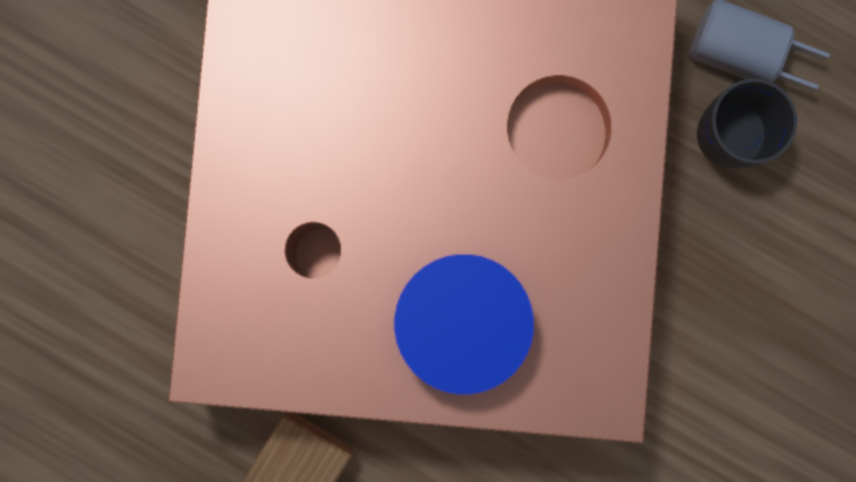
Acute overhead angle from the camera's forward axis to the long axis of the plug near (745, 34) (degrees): 72
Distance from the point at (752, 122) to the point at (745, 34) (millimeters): 36
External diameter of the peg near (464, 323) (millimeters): 44
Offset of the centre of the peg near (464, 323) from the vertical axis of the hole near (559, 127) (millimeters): 73
